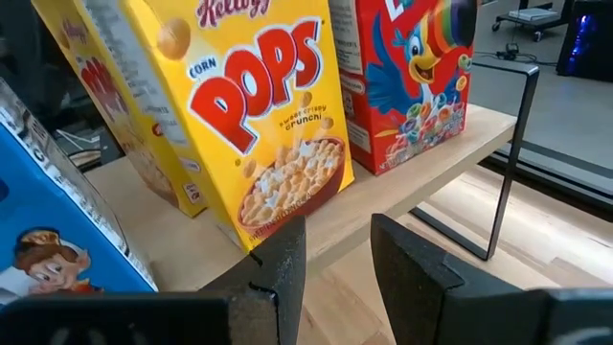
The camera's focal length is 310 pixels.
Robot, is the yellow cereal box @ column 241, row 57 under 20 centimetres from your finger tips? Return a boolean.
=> True
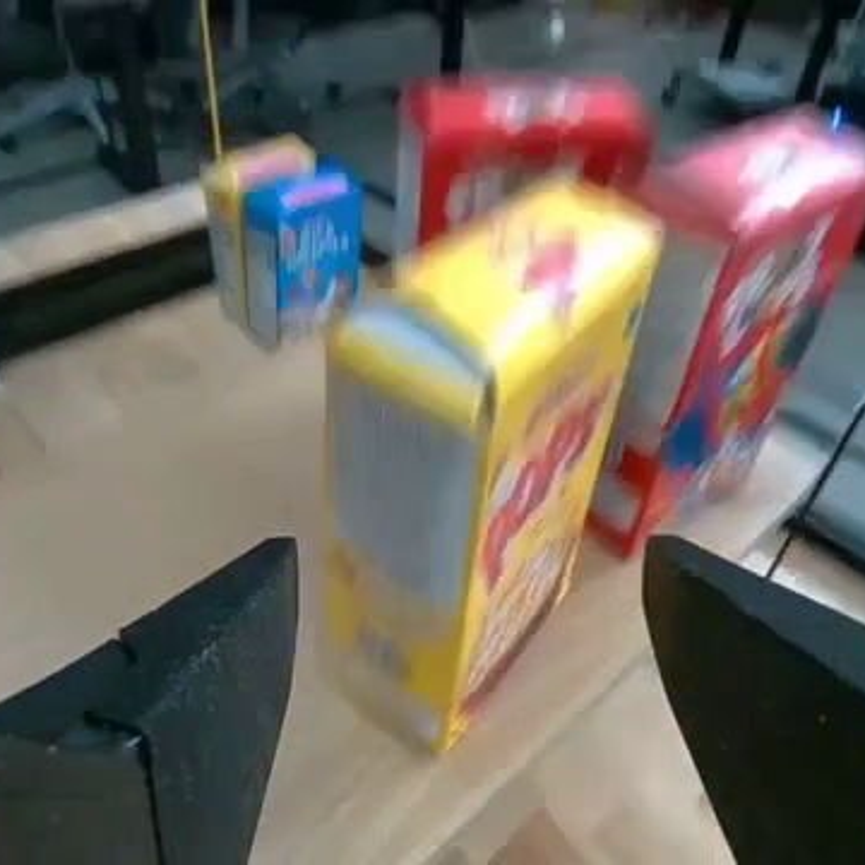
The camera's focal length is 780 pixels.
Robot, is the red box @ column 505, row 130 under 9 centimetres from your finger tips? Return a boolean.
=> False
